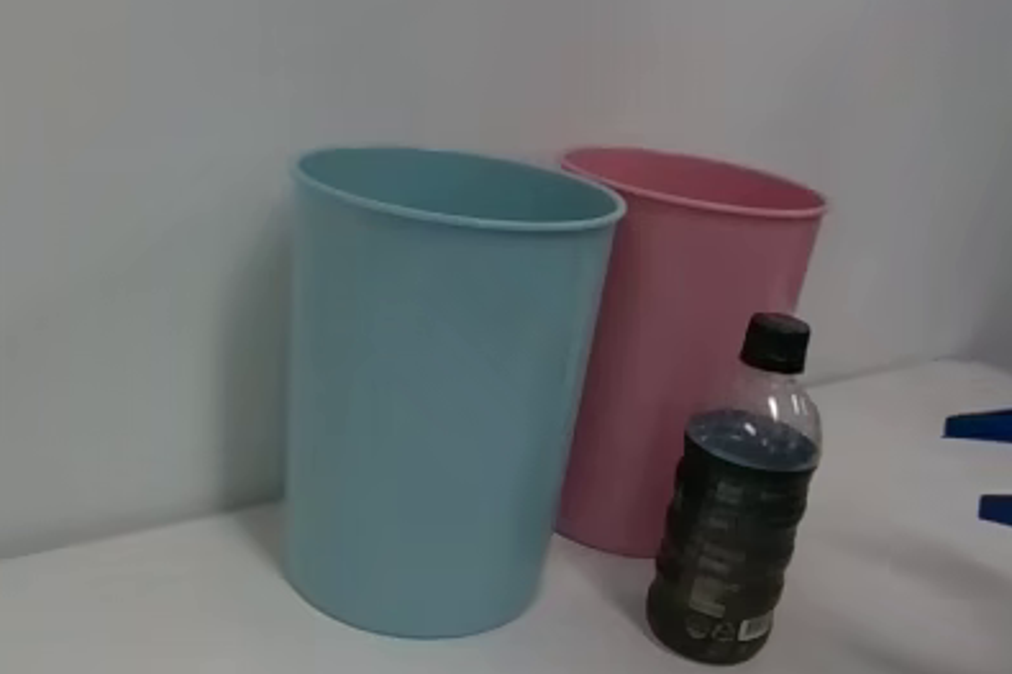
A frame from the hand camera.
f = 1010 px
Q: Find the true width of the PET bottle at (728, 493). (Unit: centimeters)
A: 6.4 centimeters
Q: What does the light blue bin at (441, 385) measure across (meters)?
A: 0.138 meters
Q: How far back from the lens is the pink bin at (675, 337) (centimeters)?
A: 54.9 centimeters
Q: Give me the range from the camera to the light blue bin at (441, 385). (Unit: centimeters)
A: 44.2 centimeters
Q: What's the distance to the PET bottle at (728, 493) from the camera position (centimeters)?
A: 47.7 centimeters
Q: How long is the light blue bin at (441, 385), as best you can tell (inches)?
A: 10.4 inches
